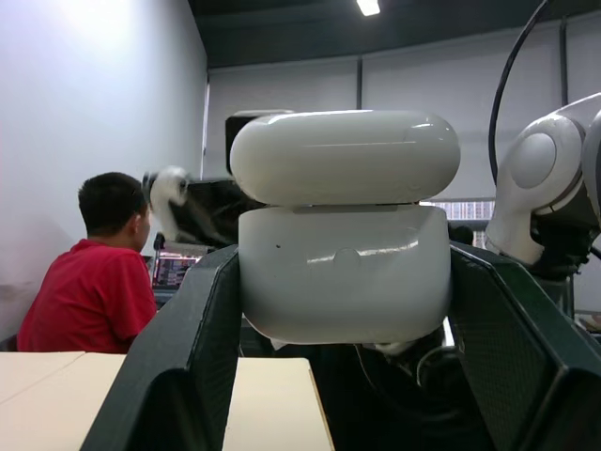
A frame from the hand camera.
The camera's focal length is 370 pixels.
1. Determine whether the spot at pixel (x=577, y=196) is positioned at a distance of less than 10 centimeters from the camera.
no
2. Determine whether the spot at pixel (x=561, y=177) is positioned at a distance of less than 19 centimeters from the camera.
no
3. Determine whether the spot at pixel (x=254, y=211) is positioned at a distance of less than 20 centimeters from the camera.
yes
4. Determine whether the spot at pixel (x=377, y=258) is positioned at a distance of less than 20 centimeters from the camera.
yes
